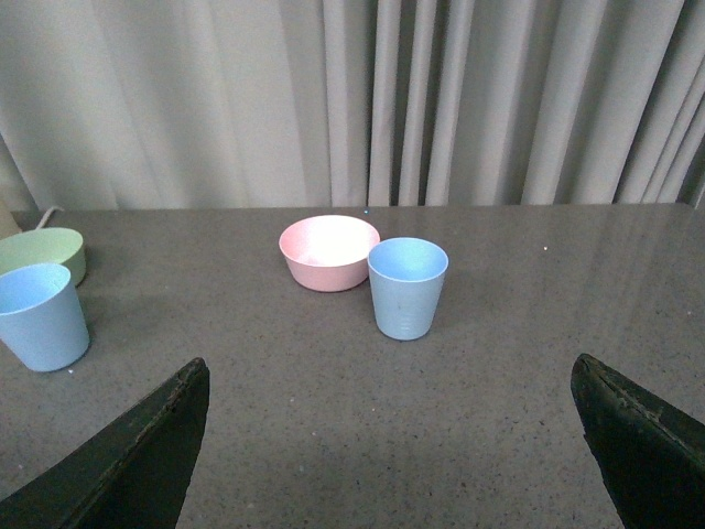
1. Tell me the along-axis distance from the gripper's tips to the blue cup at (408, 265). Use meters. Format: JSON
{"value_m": 0.325}
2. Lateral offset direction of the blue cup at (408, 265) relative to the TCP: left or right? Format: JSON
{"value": "right"}
